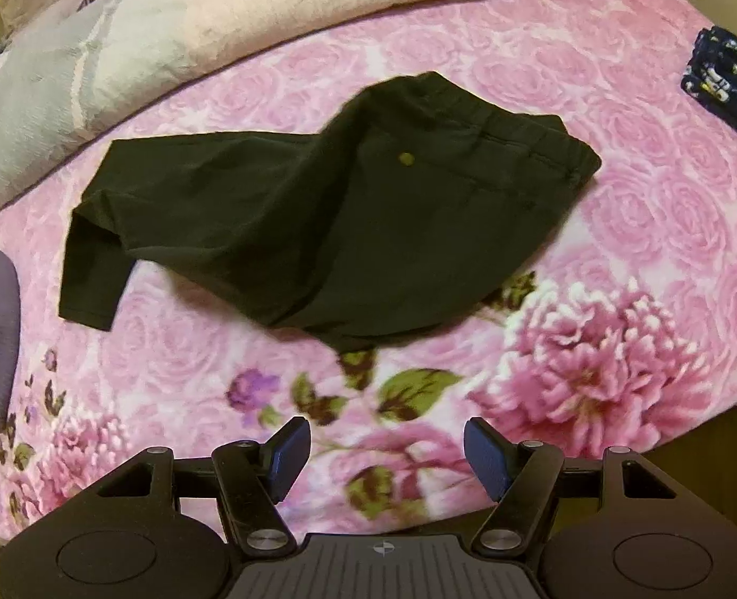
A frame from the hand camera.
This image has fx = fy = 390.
distance from camera to pixel 437,138 (centimetres):
39.7
camera-to-pixel 319,427 distance (centimetres):
36.6
camera depth of pixel 326,509 (centimetres):
33.6
farther-by pixel 493,32 vs pixel 373,283 (centimetres):
14.9
3D dist pixel 373,283 to pixel 396,223 (centimetres):
6.3
pixel 604,410 distance from viewpoint (centimetres):
31.7
pixel 396,223 depth (from camera) (centimetres):
37.7
